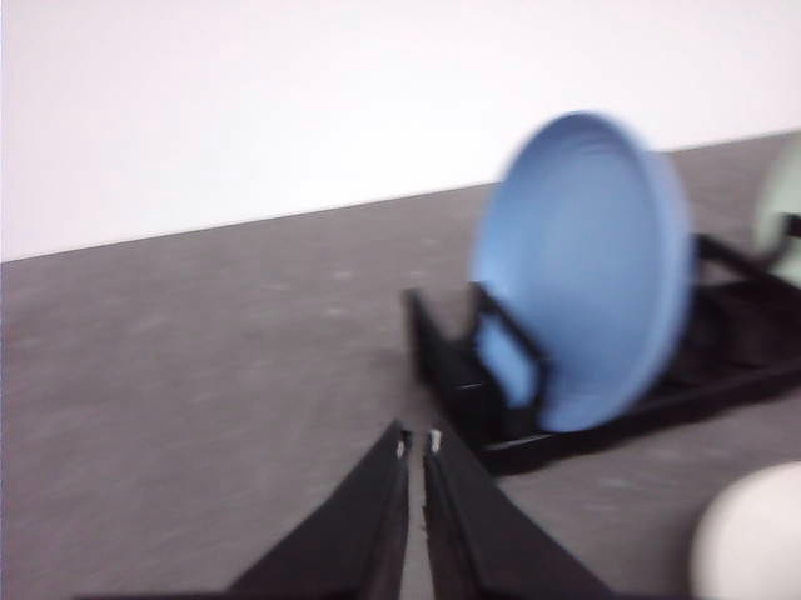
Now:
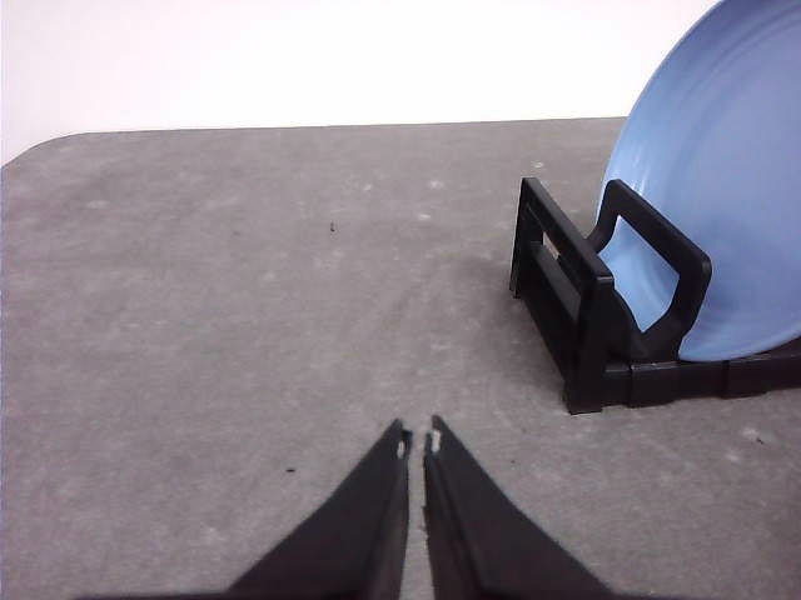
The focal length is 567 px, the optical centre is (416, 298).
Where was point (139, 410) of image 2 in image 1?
[102, 553]
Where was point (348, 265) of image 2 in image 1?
[272, 374]
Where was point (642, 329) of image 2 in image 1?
[514, 410]
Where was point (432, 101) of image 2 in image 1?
[332, 190]
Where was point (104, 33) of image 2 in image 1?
[9, 169]
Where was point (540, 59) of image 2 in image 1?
[422, 143]
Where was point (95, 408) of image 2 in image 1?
[62, 557]
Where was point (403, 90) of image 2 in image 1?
[304, 183]
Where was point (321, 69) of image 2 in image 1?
[225, 175]
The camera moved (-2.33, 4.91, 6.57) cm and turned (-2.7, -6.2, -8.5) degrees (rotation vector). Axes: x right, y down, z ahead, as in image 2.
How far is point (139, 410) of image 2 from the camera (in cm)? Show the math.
In image 1: (102, 553)
Lens distortion: small
Without the rotation = (102, 553) rotated by (2.7, 6.2, 8.5) degrees = (153, 468)
Parallax in y = 468 - 410 = 58 px
Pixels from centre = 468 - 298 = 170 px
Depth = (focal length * move down - pixels from centre * move ahead) / parallax = (567 * 4.91 - 170 * 6.57) / 58 = (2783.97 - 1116.9) / 58 = 1667.07 / 58 = 28.7 cm
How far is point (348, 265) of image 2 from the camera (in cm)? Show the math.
In image 1: (272, 374)
Lens distortion: small
Without the rotation = (272, 374) rotated by (2.7, 6.2, 8.5) degrees = (329, 329)
Parallax in y = 329 - 265 = 64 px
Pixels from centre = 329 - 298 = 31 px
Depth = (focal length * move down - pixels from centre * move ahead) / parallax = (567 * 4.91 - 31 * 6.57) / 64 = (2783.97 - 203.67) / 64 = 2580.3 / 64 = 40.3 cm
